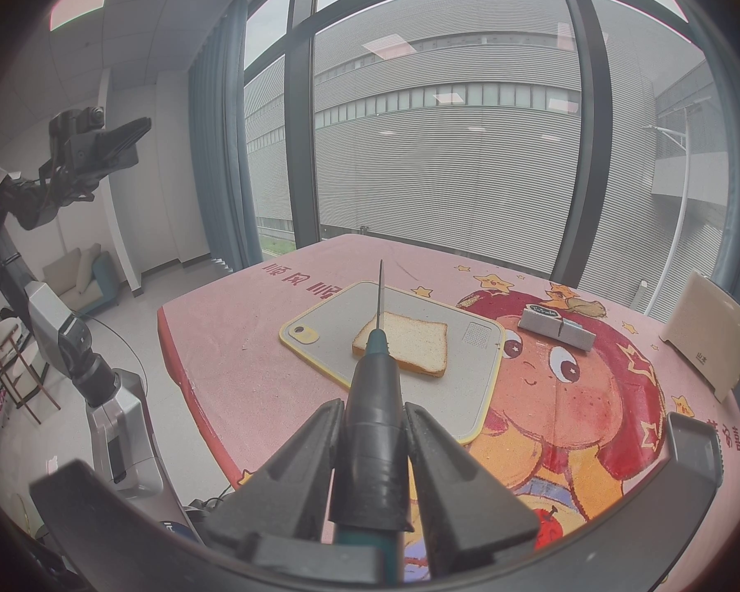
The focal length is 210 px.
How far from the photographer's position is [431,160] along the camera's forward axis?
0.828 meters

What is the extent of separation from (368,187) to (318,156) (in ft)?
1.503

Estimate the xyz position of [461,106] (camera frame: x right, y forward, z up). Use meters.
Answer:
(0.367, 0.642, 0.763)

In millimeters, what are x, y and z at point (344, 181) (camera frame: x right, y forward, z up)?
(-151, 1171, 673)

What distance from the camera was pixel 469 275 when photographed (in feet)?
1.414

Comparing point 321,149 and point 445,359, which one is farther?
point 321,149

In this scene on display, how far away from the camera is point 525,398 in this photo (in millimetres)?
178

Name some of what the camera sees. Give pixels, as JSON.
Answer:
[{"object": "cream toaster", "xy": [711, 333]}, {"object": "dark-bladed knife", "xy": [380, 295]}]

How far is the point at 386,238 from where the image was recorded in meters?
1.157

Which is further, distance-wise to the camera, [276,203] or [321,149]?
[276,203]

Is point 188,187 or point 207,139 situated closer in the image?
point 207,139

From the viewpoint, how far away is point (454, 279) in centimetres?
41.2

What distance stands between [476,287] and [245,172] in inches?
72.18

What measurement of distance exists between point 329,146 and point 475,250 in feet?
3.364

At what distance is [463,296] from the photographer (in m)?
0.354

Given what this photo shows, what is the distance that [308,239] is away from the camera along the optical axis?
1.429 m

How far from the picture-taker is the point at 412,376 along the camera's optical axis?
0.689ft

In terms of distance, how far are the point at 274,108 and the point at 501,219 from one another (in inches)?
66.59
